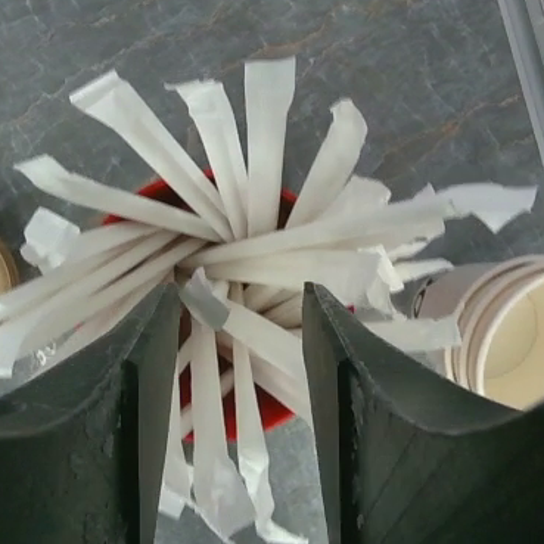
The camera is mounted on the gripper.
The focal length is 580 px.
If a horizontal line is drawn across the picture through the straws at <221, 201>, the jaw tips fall below it.
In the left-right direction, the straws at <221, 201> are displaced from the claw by 0.007m left.
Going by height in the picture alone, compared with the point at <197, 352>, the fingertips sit higher.
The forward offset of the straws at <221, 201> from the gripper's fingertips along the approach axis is 0.061m.
